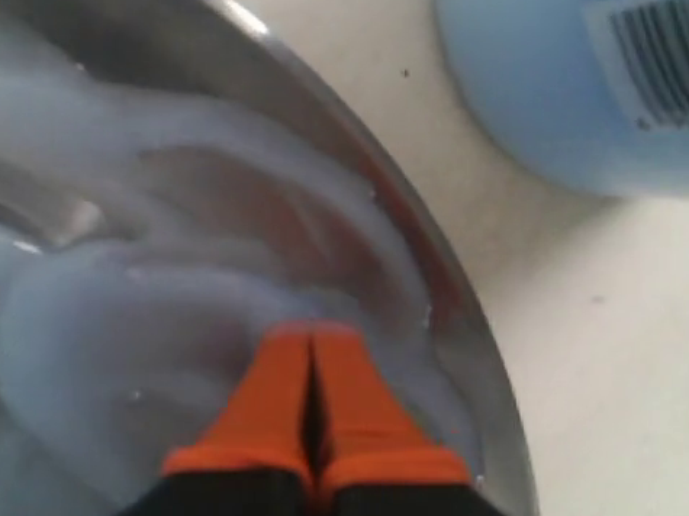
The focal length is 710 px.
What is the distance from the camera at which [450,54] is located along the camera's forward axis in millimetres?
133

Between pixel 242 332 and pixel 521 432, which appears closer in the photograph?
pixel 242 332

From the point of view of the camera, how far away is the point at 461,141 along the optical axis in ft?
0.459

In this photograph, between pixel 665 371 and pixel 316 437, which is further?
pixel 665 371

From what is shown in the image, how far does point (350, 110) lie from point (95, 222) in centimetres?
4.9

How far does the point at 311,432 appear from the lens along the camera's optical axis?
0.106 metres

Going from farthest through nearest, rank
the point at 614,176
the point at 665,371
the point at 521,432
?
1. the point at 665,371
2. the point at 521,432
3. the point at 614,176

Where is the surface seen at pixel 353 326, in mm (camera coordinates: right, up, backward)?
(2, -12, -131)

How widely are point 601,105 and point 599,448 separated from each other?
88 millimetres

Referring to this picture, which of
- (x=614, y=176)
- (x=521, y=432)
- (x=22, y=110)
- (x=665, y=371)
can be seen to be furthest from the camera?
(x=665, y=371)

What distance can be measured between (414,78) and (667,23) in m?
0.051

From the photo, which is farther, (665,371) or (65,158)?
(665,371)

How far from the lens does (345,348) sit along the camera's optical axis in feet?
0.364

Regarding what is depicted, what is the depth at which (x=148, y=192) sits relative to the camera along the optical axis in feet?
0.377

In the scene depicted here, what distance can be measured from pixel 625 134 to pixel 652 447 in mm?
92

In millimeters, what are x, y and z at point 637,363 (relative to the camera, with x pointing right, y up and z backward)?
(65, -23, -168)

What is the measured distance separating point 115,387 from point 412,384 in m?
0.053

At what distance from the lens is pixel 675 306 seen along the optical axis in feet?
0.561

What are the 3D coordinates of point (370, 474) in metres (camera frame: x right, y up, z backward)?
(0.003, -0.023, -0.079)

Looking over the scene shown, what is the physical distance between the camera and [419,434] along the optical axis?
89 mm

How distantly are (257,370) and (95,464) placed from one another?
3.8cm

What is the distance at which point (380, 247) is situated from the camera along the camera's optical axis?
130mm

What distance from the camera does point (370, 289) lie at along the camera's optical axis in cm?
13.1
